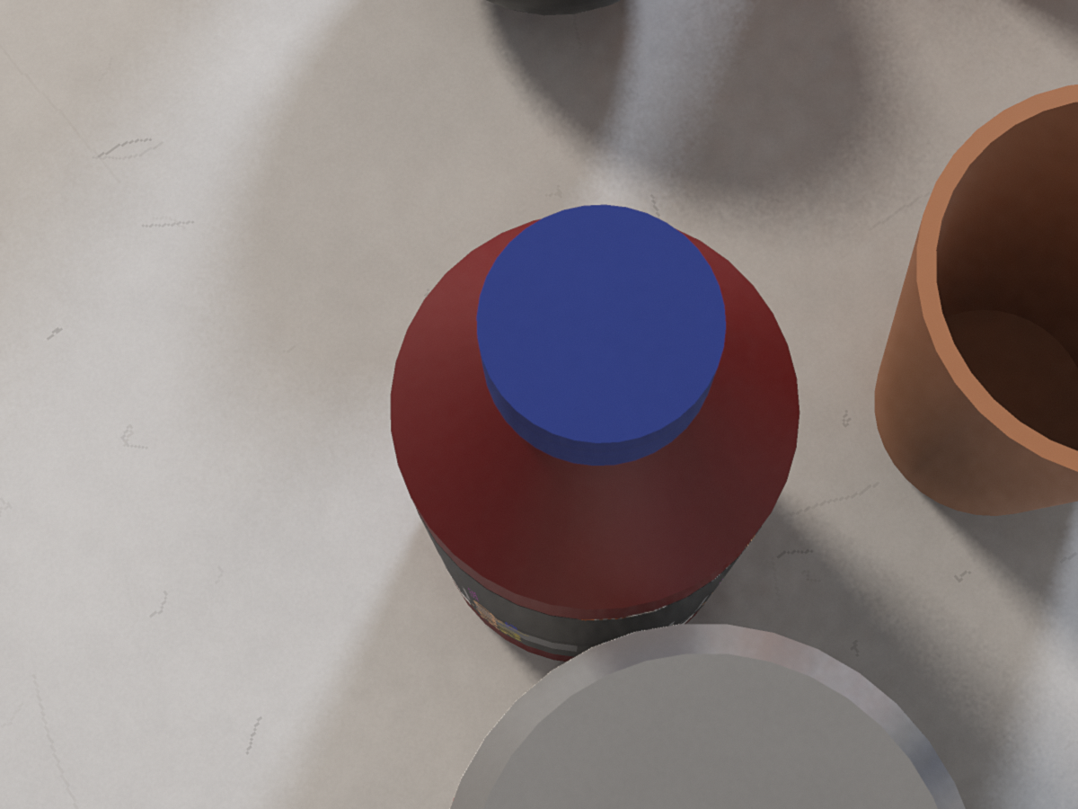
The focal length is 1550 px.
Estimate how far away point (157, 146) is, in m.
0.337
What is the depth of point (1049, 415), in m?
0.315
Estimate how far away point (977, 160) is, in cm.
24.6
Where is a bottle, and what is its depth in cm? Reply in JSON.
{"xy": [592, 425], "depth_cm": 18.3}
